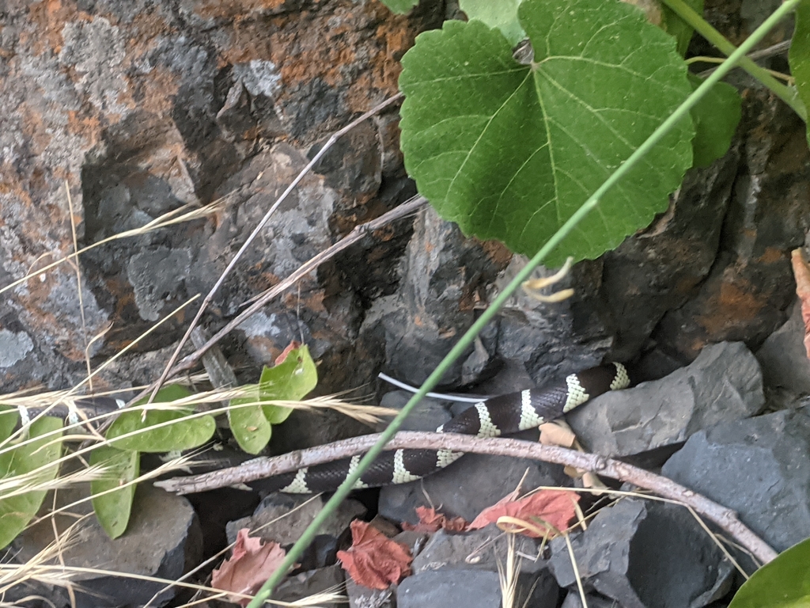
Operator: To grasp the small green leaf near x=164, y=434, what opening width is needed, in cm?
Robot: 3.6 centimetres
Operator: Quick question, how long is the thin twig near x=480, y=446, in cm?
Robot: 34.5 centimetres
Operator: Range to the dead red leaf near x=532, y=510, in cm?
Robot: 42.7 centimetres
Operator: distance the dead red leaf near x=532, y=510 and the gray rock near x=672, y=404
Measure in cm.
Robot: 10.8 centimetres
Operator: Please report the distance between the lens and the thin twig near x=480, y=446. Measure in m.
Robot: 0.416 metres
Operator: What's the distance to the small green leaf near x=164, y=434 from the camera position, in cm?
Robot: 44.4 centimetres
